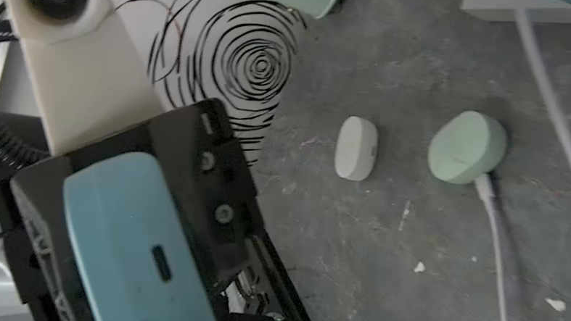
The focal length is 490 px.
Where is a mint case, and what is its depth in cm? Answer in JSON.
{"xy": [470, 146], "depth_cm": 36.7}
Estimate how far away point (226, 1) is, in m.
0.72
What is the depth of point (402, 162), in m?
0.46
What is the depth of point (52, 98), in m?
0.18
